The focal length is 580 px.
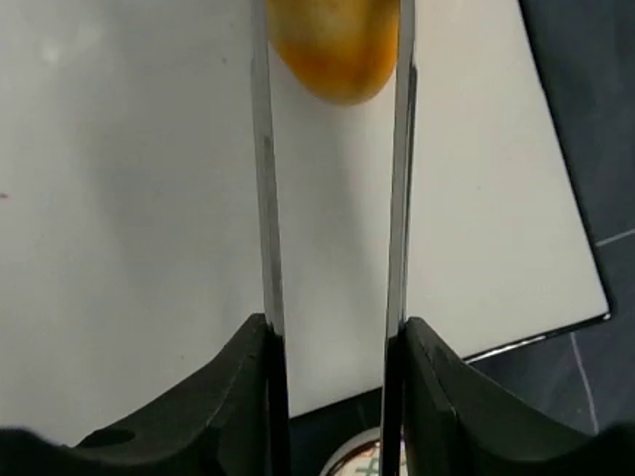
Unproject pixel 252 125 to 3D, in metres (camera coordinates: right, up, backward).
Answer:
(-0.021, 0.037, -0.193)

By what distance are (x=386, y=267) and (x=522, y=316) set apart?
5.3cm

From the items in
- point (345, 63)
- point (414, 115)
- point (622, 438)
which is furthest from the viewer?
point (414, 115)

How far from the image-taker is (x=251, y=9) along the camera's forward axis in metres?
0.185

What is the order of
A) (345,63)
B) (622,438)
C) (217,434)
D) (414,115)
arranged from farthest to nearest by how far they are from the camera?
(414,115) > (345,63) > (217,434) > (622,438)

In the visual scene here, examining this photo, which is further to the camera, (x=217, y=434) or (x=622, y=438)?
(x=217, y=434)

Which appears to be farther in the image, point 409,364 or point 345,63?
point 345,63

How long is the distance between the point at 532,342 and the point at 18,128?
0.191 metres

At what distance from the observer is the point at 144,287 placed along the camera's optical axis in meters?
0.198

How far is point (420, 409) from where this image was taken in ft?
0.333

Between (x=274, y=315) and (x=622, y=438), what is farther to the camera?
(x=274, y=315)

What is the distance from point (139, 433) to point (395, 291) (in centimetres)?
13.2

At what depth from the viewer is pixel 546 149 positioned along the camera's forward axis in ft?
0.653

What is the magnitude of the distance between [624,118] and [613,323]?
0.077m

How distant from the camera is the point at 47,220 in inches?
7.65

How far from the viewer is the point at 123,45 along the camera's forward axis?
18.8cm

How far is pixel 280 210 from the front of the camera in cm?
19.7

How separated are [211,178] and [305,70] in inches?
1.88

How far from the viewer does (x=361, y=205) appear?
0.197 meters

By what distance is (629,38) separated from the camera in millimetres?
199

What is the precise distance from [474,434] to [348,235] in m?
0.129

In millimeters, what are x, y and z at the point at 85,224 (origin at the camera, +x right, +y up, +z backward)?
(-77, 4, -195)

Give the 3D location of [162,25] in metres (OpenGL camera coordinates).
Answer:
(-0.050, 0.068, -0.187)
